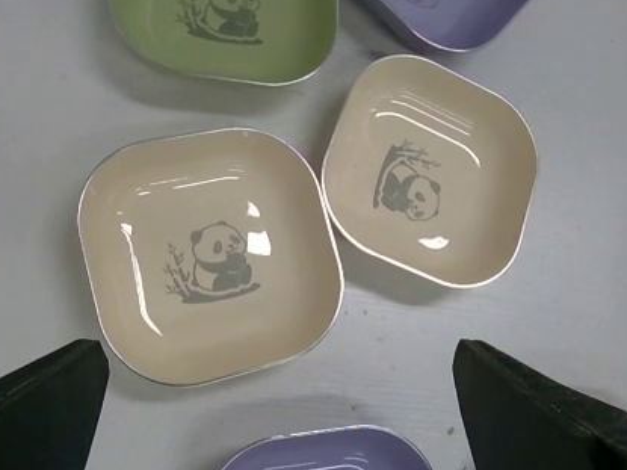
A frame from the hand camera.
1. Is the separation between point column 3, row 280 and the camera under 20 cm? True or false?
False
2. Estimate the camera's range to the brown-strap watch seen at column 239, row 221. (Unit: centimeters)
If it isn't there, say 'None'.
None
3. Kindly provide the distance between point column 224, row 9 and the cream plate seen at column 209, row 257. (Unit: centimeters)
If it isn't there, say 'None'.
17.1 cm
